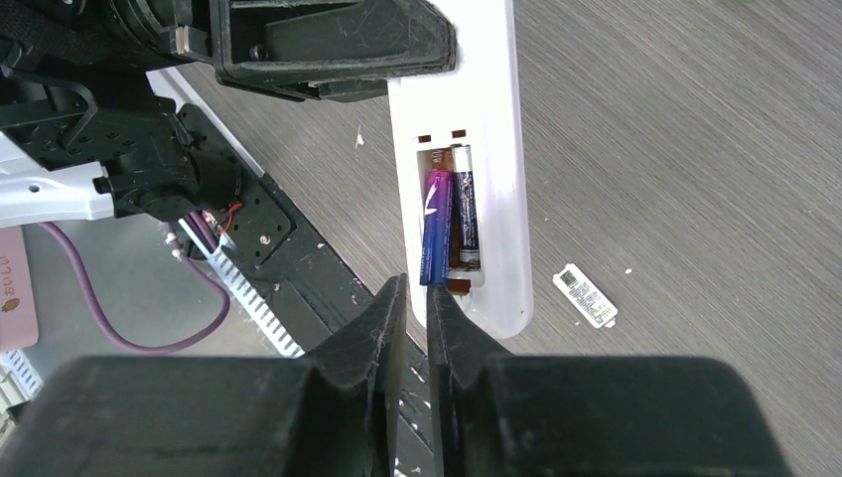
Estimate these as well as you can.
Which way is the small white label from the fingertips, left or right, and how far in m? Round it.
0.14 metres right
fingers to the thin dark battery @ 465,217 how far
I need it in m. Round it.
0.03 metres
how far is the hand from the thin purple battery @ 435,227 at the finger tips
I need it in m. Round it.
0.02 metres
How much reach is still needed along the approach axis to get level with the small white label in m? Round it.
0.12 metres
